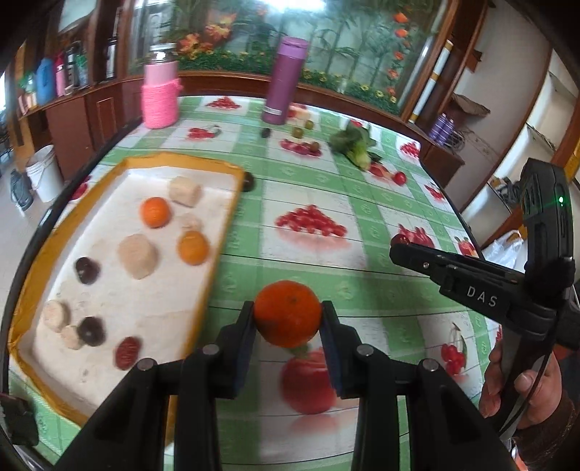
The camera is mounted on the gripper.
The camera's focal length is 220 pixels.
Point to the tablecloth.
(326, 203)
